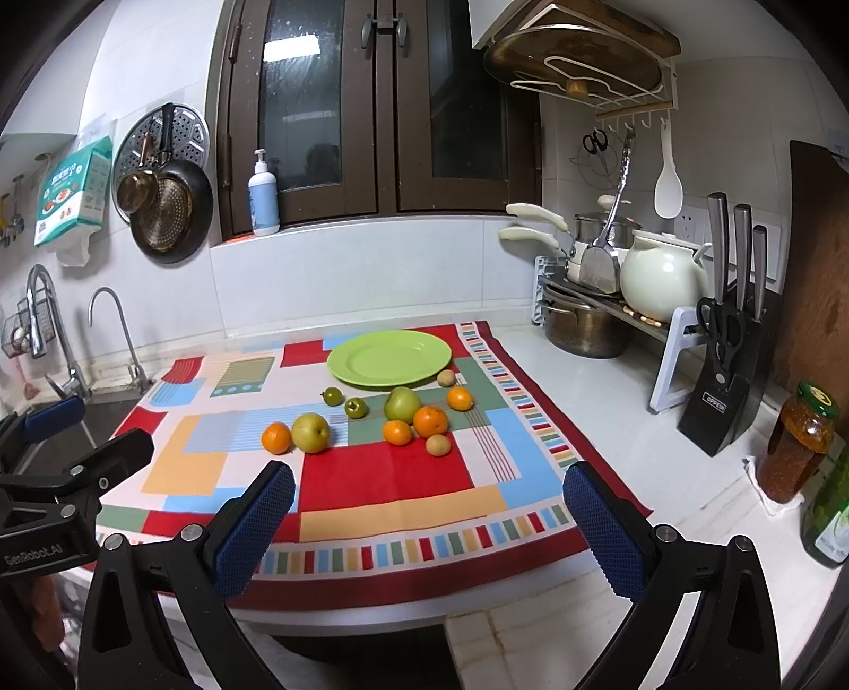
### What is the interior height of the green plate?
approx. 1.4 cm

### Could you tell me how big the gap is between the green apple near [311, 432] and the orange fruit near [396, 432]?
approx. 6.3 cm

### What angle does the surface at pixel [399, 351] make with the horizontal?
approx. 4 deg

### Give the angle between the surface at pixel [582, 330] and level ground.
approx. 87 deg

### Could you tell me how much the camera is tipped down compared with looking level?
approx. 24 deg

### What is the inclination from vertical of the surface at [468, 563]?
approx. 90 deg

